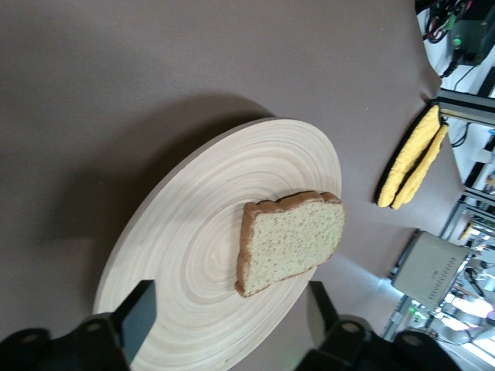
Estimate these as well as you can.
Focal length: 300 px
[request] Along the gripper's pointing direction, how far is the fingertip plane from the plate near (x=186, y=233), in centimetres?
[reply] 9.8 centimetres forward.
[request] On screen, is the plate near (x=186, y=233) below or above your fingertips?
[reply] In the picture, the plate near (x=186, y=233) is above the fingertips.
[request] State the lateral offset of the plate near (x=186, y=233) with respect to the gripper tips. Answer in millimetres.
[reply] Close to 45 millimetres to the left.
